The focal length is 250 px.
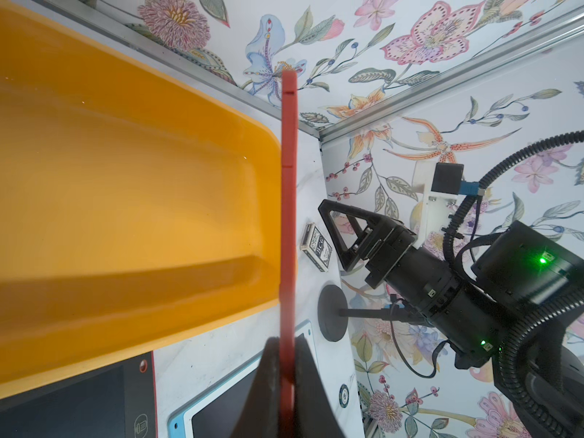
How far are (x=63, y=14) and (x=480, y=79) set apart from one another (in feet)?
2.324

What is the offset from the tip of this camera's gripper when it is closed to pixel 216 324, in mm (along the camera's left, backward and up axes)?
(77, -157, -53)

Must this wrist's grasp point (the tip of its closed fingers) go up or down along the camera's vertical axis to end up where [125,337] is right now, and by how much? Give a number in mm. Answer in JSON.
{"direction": "down", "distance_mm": 46}

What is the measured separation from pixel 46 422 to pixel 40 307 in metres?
0.086

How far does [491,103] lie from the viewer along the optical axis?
0.513 m

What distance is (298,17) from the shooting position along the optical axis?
1.159 ft

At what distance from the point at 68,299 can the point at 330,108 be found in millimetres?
592

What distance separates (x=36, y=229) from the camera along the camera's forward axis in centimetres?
20.6

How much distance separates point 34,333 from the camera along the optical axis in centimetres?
19.6

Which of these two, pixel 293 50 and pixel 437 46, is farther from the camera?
pixel 437 46

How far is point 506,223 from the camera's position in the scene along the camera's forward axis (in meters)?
0.499

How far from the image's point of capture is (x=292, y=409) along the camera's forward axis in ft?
0.231

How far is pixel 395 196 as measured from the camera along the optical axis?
24.64 inches

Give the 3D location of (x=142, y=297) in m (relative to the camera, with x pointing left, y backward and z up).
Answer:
(0.160, -0.262, -0.078)

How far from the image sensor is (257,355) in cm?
37.9

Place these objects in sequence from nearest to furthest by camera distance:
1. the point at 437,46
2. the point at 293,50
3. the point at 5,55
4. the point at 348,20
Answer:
1. the point at 5,55
2. the point at 348,20
3. the point at 293,50
4. the point at 437,46

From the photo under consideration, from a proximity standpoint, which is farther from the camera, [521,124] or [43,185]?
[521,124]

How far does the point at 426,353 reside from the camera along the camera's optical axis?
0.584m

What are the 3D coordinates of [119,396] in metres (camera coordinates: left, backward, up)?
(0.166, -0.236, -0.160)

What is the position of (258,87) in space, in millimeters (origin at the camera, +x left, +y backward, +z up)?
(68, -485, 247)

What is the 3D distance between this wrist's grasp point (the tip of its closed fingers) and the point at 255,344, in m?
0.318

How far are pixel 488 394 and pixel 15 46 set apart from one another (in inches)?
33.21

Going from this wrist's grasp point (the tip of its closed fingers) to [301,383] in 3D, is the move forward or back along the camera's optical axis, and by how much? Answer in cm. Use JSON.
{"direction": "back", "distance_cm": 2.5}

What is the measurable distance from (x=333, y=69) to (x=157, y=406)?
0.552 m

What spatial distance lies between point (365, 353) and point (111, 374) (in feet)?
1.982

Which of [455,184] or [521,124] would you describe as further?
[521,124]

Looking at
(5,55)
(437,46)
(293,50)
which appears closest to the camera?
(5,55)
